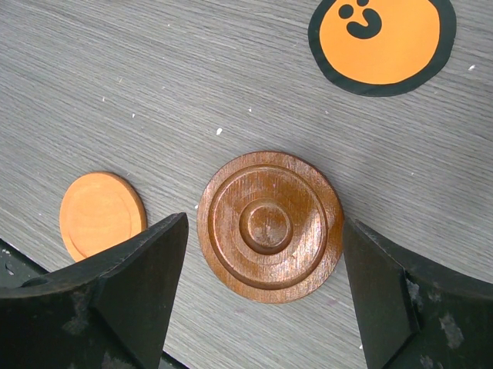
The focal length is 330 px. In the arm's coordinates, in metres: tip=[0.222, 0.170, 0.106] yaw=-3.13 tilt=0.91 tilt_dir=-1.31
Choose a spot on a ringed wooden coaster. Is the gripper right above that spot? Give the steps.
Ringed wooden coaster: pixel (269, 207)
Where the gripper would land: (301, 209)
Gap right in the image ≈ -0.024 m
Gap up in the image ≈ 0.001 m
Image right, in the arm's axes = (cos(yaw), sin(yaw)) = (cos(-3.13), sin(-3.13)) = (-1.000, -0.012)
Image up, in the arm's axes = (-sin(yaw), cos(yaw)) = (0.012, -1.000)
Move = gap right × image right + gap up × image up = -0.024 × (-1.000, -0.012) + 0.001 × (0.012, -1.000) = (0.024, -0.001) m
Goal = tip + move = (0.222, 0.170) + (0.024, -0.001) = (0.246, 0.169) m
Length of the move = √(0.024² + (-0.001)²) = 0.024 m
Lined up (within 0.02 m)? 0.024 ≥ 0.02, so no
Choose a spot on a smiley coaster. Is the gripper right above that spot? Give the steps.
Smiley coaster: pixel (380, 40)
Where the gripper would land: (301, 209)
Gap right in the image ≈ 0.051 m
Gap up in the image ≈ 0.111 m
Image right, in the arm's axes = (cos(yaw), sin(yaw)) = (cos(-3.13), sin(-3.13)) = (-1.000, -0.012)
Image up, in the arm's axes = (-sin(yaw), cos(yaw)) = (0.012, -1.000)
Move = gap right × image right + gap up × image up = 0.051 × (-1.000, -0.012) + 0.111 × (0.012, -1.000) = (-0.050, -0.112) m
Goal = tip + move = (0.222, 0.170) + (-0.050, -0.112) = (0.172, 0.058) m
Length of the move = √((-0.050)² + (-0.112)²) = 0.123 m
Lined up (within 0.02 m)? 0.123 ≥ 0.02, so no
